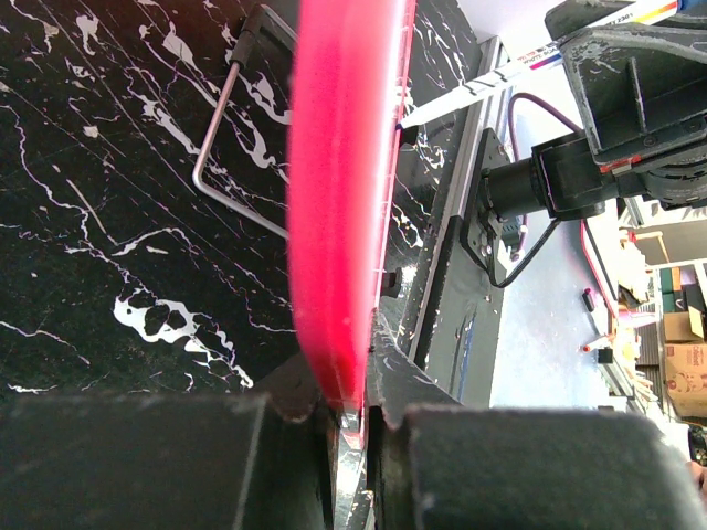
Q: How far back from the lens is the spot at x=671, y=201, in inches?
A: 12.5 in.
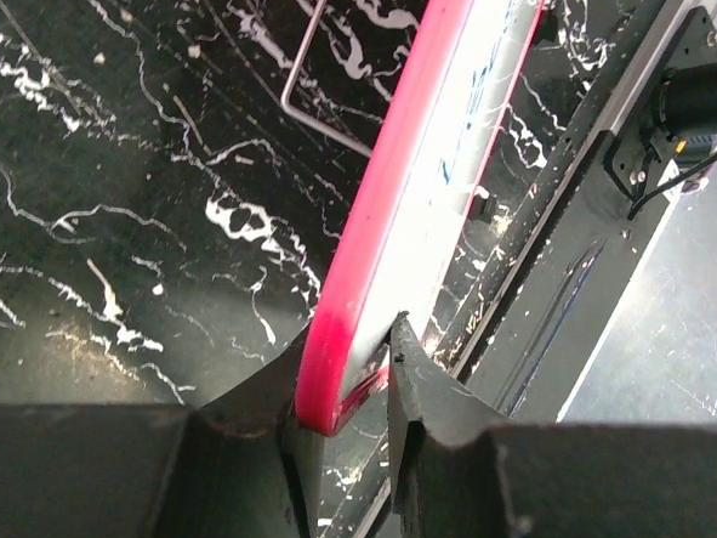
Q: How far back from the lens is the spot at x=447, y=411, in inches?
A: 3.1 in.
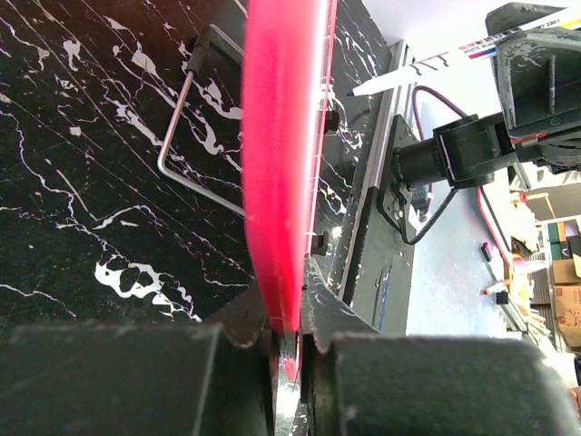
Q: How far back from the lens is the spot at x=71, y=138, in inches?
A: 8.4 in.
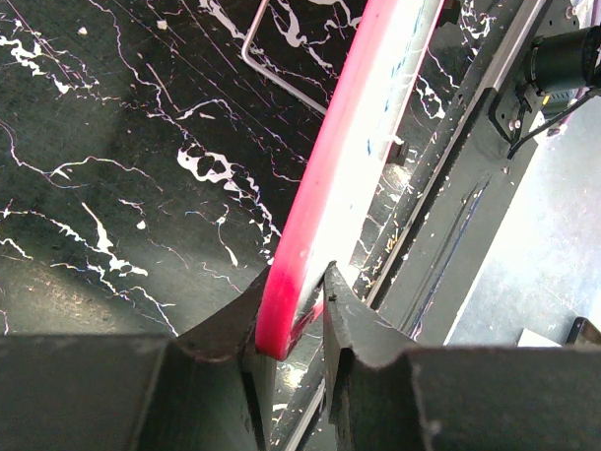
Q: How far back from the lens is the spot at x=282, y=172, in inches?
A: 12.5 in.
